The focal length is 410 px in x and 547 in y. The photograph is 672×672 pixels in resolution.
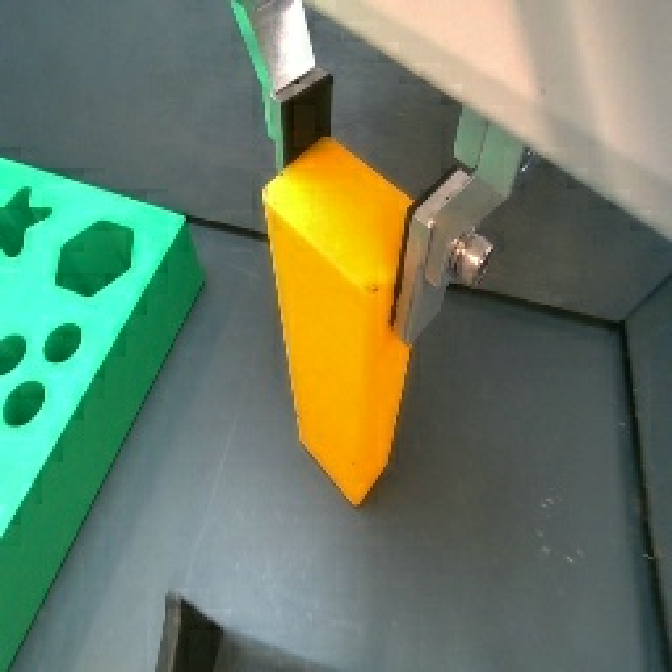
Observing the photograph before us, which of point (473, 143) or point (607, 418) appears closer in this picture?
point (473, 143)

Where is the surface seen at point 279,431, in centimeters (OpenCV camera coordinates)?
(-3.1, 4.5, 26.6)

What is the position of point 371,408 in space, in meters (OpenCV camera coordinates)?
(0.017, 0.021, 0.164)

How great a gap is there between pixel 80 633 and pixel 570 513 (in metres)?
0.278

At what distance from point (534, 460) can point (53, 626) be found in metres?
0.283

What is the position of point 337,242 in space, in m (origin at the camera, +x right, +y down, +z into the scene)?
(0.003, -0.022, 0.125)

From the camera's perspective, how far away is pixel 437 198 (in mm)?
107

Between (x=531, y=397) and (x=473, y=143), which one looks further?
(x=531, y=397)

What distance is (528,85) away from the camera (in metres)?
0.066

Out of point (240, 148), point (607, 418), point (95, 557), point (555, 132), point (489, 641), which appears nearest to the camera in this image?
point (555, 132)

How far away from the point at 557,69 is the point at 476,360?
23.7 cm

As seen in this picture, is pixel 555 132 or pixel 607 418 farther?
pixel 607 418

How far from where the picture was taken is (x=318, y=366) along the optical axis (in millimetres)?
168

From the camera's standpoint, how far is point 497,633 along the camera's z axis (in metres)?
0.213

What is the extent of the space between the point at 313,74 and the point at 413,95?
0.590 feet

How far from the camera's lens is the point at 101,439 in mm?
243

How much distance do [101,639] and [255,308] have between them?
17.9 centimetres

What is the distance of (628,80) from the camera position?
0.057m

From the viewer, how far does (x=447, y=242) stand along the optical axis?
102mm

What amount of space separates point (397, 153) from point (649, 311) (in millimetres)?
189

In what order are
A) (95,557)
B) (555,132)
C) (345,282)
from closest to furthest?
(555,132)
(345,282)
(95,557)

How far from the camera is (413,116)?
29.2 centimetres

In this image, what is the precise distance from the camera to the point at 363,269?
0.395 feet
